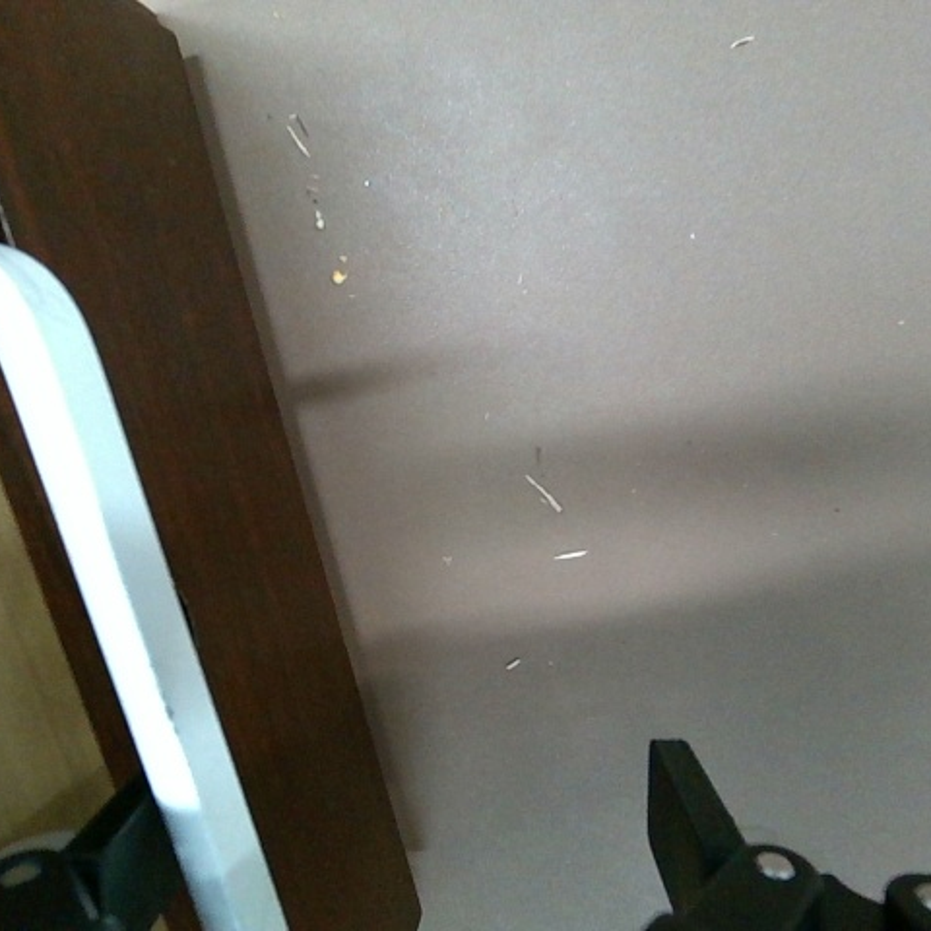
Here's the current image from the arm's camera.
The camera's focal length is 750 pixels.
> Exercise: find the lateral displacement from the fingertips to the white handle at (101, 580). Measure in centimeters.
Left by 4.7cm.
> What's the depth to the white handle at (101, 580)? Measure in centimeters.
~11.5cm.
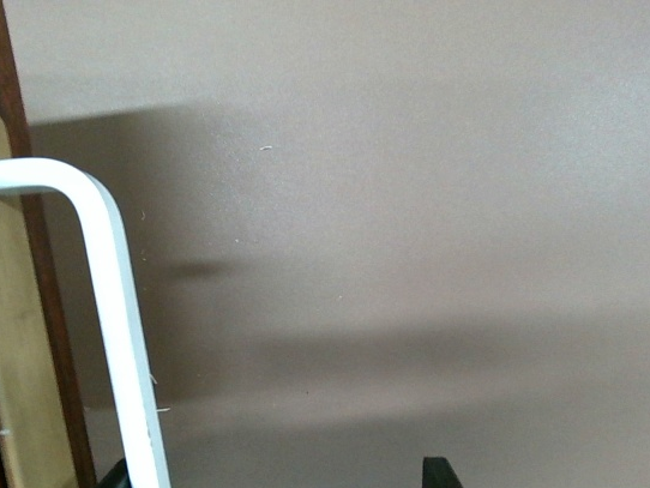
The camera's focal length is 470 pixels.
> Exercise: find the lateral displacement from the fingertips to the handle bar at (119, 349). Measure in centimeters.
Left by 4.3cm.
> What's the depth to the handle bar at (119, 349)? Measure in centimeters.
~12.5cm.
